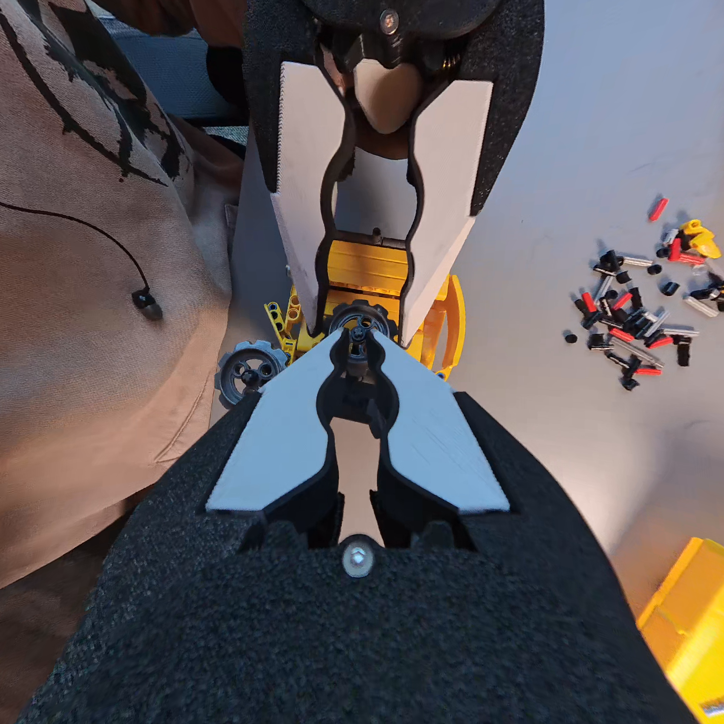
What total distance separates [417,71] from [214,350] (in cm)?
25.4

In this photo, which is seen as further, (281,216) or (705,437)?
(705,437)

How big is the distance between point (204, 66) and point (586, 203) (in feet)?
1.363

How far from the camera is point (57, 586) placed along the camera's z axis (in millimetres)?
1245

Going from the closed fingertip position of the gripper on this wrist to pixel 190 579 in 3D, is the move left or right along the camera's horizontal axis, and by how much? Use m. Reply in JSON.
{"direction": "left", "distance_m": 0.028}

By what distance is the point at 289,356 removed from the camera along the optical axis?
0.172 metres

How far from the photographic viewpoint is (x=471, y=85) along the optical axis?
10.1 cm

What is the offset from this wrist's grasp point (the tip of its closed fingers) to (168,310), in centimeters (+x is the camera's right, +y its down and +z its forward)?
(-15.0, -2.5, 8.4)

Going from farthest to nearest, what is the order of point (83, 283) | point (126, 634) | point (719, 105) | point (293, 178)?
1. point (719, 105)
2. point (83, 283)
3. point (293, 178)
4. point (126, 634)

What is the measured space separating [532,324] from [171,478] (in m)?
0.264

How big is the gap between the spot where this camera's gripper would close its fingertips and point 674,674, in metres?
0.310

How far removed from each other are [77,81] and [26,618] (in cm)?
208.1

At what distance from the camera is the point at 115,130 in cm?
19.2

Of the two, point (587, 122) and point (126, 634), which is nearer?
point (126, 634)

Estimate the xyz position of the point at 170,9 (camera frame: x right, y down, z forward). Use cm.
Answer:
(-13.7, -25.2, 21.7)

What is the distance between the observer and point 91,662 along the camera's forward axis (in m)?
0.043

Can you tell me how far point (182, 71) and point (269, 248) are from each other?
25.5 centimetres

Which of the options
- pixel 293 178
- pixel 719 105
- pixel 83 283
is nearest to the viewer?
pixel 293 178

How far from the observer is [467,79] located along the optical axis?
0.101 meters

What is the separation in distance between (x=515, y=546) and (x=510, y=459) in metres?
0.021

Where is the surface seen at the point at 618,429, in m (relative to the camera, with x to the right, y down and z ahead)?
(0.207, 0.055, 0.246)

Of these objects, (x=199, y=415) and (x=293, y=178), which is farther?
(x=199, y=415)

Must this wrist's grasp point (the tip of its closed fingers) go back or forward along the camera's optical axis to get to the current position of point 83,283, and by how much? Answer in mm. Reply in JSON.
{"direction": "forward", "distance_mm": 41}

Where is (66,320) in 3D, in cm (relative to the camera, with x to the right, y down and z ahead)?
(-18.4, -2.6, 19.0)

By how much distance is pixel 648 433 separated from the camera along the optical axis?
0.243m

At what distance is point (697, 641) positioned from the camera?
0.200 metres

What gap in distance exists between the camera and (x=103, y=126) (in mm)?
186
